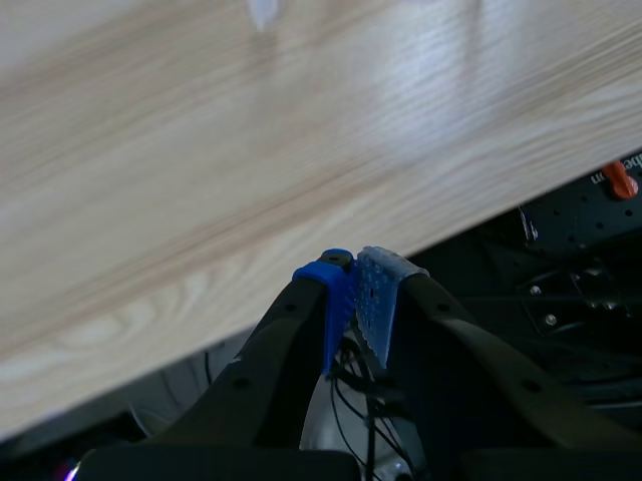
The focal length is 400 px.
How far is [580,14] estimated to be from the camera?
197mm

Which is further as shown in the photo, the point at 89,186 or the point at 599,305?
the point at 599,305

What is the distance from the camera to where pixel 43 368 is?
206mm

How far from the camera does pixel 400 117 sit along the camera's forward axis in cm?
20.1

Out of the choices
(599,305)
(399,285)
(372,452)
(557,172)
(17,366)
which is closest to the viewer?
(399,285)

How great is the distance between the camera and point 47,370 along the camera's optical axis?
0.206 m

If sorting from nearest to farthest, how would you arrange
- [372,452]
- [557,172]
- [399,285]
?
[399,285] → [557,172] → [372,452]

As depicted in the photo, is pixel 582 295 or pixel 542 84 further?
pixel 582 295

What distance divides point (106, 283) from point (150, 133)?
85 mm

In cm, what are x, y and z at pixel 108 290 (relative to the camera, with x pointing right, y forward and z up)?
(-11.4, 20.8, -2.2)

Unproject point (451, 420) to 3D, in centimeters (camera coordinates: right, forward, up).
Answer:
(2.6, 7.9, -3.5)

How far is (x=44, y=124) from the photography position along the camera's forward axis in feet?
0.748

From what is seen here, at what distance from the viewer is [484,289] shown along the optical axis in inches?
15.61

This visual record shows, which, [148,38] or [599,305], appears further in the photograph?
[599,305]

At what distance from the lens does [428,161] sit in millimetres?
196

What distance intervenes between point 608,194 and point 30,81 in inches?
19.12

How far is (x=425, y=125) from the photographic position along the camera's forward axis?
0.199 meters

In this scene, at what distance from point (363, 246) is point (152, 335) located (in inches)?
4.59

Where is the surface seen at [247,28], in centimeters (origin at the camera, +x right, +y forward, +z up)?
(-4.3, 22.0, 12.4)

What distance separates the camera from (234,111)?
214mm

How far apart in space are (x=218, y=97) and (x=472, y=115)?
0.444 ft

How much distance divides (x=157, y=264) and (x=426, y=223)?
139mm

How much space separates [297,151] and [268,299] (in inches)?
3.05
